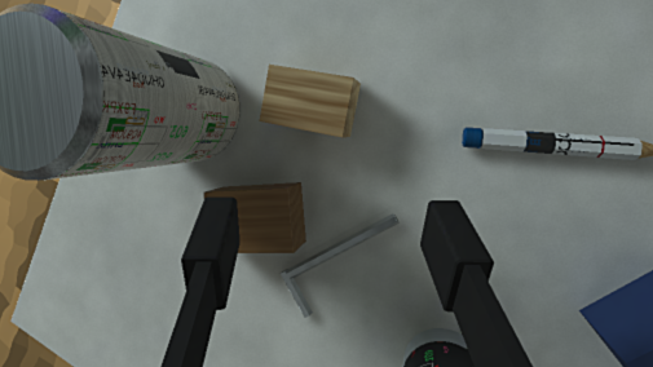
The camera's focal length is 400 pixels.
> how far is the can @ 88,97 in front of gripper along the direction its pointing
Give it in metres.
0.026 m
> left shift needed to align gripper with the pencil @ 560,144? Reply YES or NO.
NO
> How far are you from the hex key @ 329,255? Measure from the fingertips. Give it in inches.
4.4 in
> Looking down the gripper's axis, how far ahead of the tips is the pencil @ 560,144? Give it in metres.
0.071 m
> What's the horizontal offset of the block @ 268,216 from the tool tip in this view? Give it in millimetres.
30 mm to the left
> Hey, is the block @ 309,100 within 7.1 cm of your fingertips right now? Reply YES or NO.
NO
